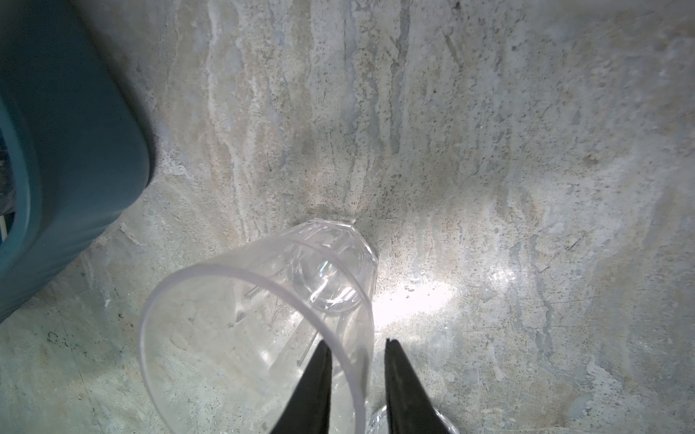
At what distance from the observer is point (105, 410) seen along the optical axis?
0.264 m

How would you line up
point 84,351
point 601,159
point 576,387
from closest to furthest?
point 601,159
point 576,387
point 84,351

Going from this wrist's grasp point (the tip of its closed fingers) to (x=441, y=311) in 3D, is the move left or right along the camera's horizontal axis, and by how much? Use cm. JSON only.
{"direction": "right", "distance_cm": 5.3}

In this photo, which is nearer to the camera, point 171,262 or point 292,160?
point 292,160

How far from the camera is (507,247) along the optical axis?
0.136 metres

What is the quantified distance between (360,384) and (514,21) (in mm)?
161

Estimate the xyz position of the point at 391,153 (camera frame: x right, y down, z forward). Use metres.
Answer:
(0.019, -0.032, 0.139)

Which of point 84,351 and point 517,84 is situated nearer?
point 517,84

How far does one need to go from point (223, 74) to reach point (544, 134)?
185 millimetres

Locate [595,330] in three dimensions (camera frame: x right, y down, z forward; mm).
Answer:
(132, 60, 134)

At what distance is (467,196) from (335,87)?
9.3cm

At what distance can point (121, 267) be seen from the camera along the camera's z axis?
21.0 cm

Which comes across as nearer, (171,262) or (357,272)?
(357,272)

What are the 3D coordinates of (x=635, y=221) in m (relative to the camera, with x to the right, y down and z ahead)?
(0.137, 0.003, 0.120)

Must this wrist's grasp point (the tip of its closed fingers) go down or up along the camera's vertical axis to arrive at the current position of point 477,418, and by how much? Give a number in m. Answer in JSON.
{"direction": "down", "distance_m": 0.078}

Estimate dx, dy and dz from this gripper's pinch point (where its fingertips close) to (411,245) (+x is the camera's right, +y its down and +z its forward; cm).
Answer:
(3.4, -3.3, 5.3)

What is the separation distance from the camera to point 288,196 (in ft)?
0.524

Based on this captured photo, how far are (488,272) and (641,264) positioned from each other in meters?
0.071

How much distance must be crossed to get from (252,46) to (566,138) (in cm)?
17.6

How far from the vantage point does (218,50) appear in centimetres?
14.9

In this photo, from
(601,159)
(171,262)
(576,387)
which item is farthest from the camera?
(171,262)

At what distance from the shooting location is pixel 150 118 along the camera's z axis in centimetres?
17.1

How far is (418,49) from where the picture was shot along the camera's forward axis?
12.5 cm

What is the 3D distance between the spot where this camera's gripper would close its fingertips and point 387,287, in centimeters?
6.6

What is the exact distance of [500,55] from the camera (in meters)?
0.118

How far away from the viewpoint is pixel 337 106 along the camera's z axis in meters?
0.140

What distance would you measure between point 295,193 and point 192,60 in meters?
0.103
